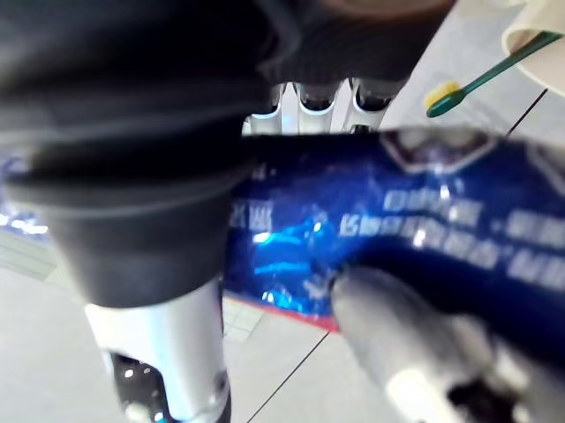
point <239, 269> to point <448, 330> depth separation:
2.6 cm
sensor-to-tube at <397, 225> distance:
7.6 cm
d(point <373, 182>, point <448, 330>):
4.1 cm
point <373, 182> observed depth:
7.5 cm
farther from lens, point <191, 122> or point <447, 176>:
point <447, 176>
